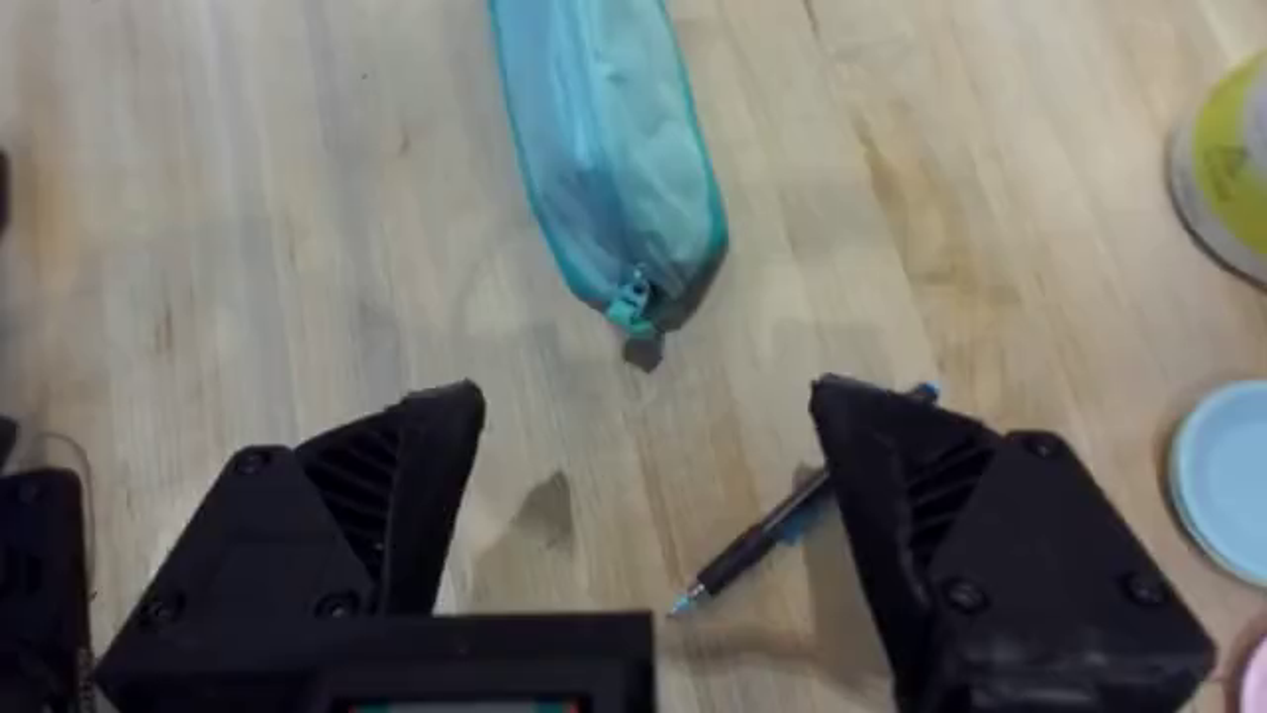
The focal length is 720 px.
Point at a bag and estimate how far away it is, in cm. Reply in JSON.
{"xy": [600, 105], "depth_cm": 25.5}
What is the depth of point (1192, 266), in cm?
32.3
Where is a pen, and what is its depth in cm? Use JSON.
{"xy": [759, 537], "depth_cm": 29.6}
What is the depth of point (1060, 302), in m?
0.322
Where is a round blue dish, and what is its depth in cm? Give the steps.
Pixel: (1220, 438)
Edge pixels: (1218, 391), (1218, 561)
Span in pixels = 561 - 391 = 170 px
Real span ~ 6.8 cm
Distance = focal length * real span / span in pixels = 720 * 6.8 / 170 = 28.8 cm
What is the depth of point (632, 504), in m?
0.310
